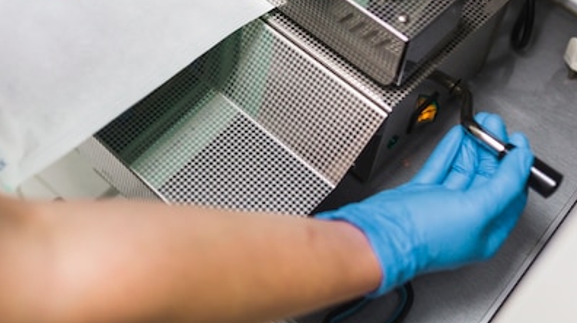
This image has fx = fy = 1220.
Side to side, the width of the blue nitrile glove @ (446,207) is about 8.3cm.
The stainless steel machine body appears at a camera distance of 99.9cm.
